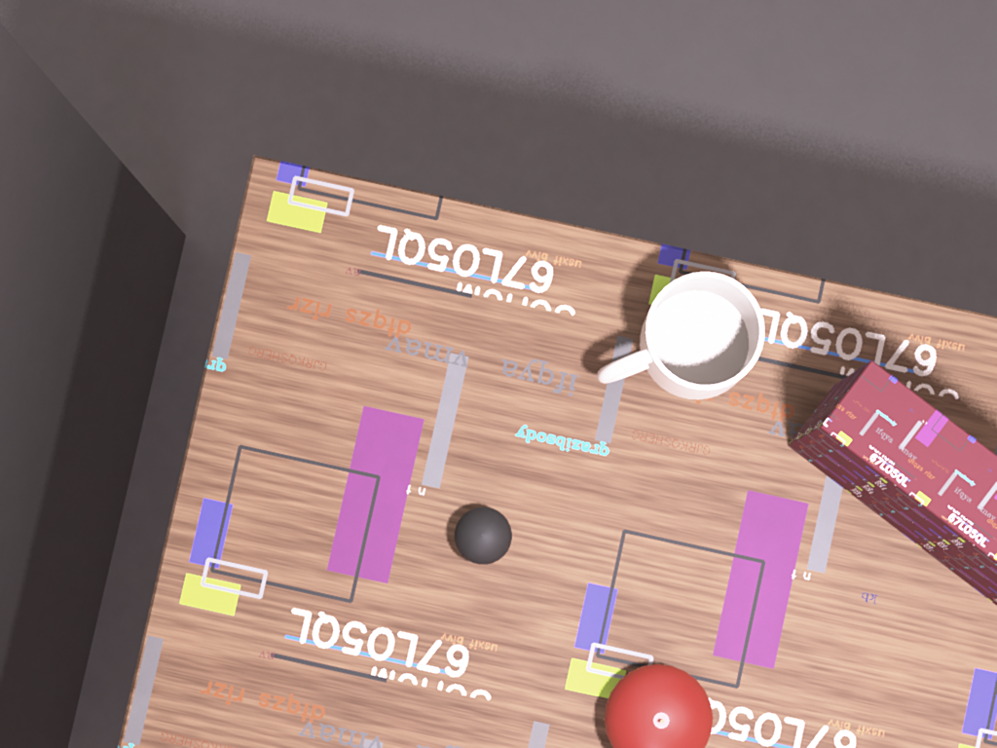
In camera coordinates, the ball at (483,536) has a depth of 1.9 m.
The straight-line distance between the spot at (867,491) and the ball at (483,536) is 0.3 m.
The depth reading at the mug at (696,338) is 1.9 m.
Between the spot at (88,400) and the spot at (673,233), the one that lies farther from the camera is the spot at (673,233).
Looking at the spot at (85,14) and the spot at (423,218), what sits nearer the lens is the spot at (423,218).
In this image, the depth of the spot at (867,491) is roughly 1.9 m.
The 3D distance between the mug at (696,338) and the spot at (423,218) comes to 0.2 m.
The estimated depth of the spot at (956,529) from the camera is 1.7 m.
